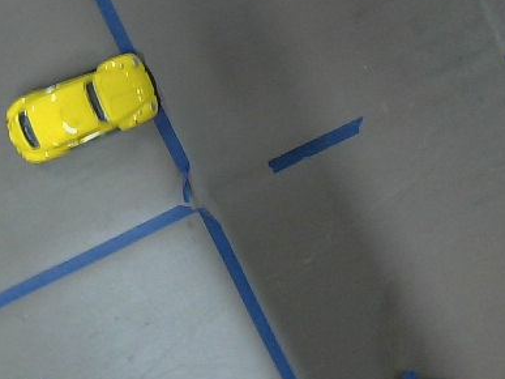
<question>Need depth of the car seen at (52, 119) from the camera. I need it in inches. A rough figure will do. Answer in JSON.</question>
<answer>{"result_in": 16}</answer>
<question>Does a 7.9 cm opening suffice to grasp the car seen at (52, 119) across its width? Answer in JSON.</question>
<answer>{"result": true}</answer>
